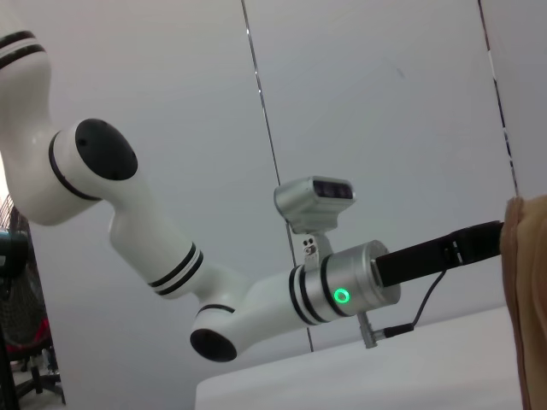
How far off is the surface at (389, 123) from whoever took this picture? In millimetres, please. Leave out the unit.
890
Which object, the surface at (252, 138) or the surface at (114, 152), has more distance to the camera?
surface at (252, 138)
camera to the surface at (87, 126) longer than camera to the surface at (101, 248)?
No.
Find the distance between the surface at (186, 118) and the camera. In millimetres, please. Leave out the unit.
849
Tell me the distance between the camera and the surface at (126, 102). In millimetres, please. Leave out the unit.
838
